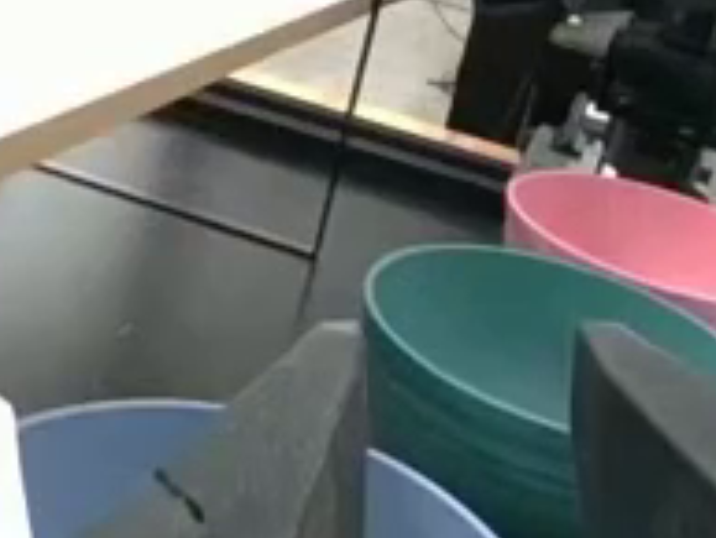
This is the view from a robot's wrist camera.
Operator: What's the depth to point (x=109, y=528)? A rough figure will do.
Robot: about 7 cm
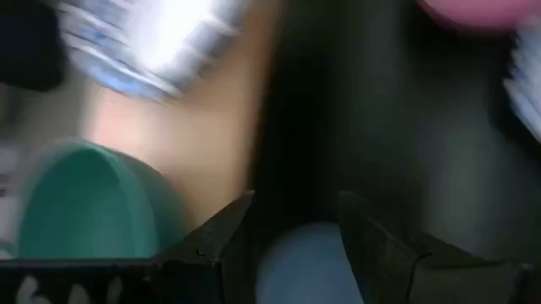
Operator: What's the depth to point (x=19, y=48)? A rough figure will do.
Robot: about 173 cm
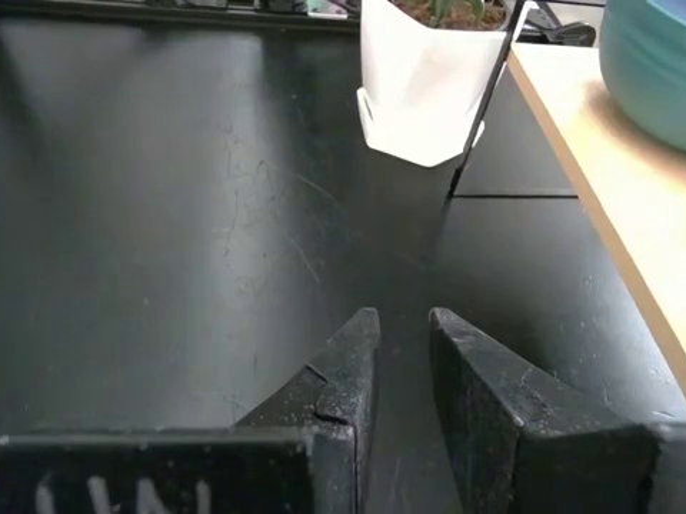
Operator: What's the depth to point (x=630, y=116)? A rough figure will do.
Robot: about 25 cm
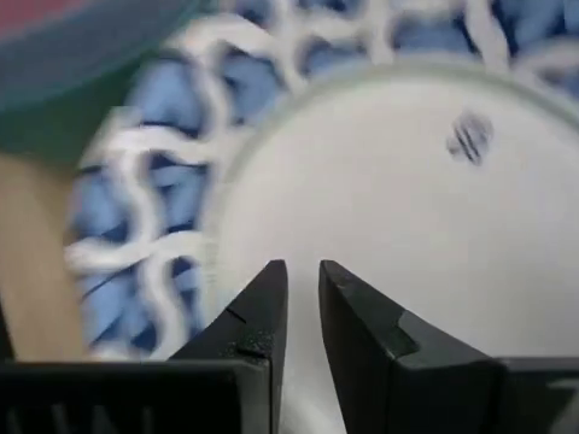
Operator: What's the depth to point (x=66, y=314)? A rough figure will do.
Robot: about 16 cm
